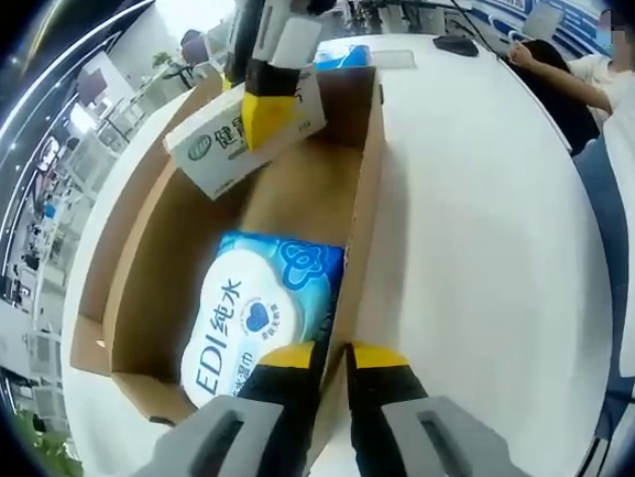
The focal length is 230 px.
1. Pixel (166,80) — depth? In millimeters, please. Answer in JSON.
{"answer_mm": 2336}
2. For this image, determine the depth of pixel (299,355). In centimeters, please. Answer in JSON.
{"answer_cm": 9.0}
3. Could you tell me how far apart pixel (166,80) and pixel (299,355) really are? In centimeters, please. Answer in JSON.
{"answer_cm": 401.8}
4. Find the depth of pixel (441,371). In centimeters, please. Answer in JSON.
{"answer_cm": 12.8}
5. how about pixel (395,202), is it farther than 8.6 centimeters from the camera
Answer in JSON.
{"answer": true}
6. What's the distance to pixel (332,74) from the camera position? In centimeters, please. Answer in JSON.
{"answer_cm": 16.8}
